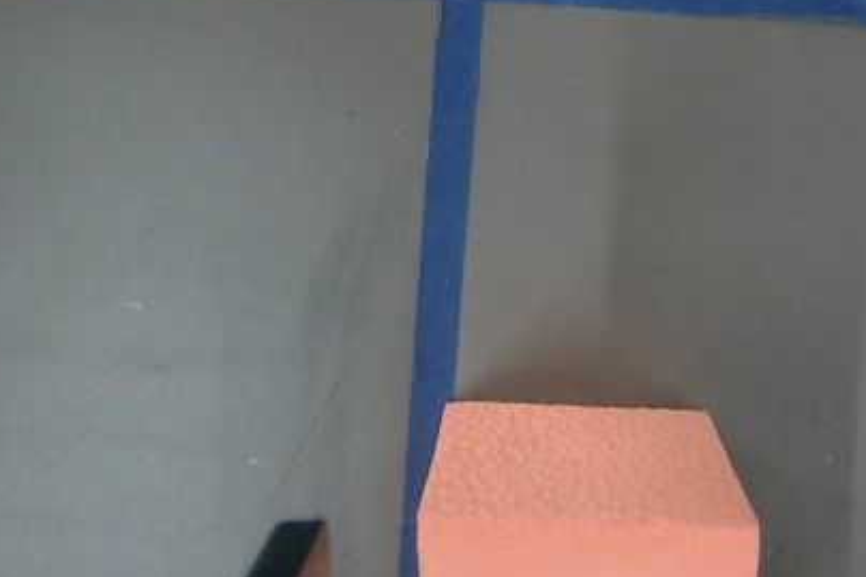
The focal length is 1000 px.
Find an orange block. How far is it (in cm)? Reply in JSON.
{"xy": [588, 535], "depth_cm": 17.0}
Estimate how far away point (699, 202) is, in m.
0.22
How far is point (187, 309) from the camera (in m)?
0.23
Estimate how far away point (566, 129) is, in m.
0.22
